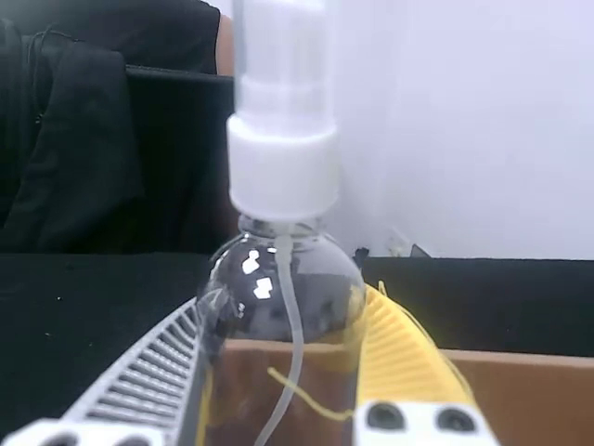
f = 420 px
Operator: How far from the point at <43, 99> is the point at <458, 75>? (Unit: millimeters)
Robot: About 994 mm apart.
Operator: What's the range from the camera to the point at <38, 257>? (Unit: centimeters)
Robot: Roughly 34.0 cm from the viewpoint.
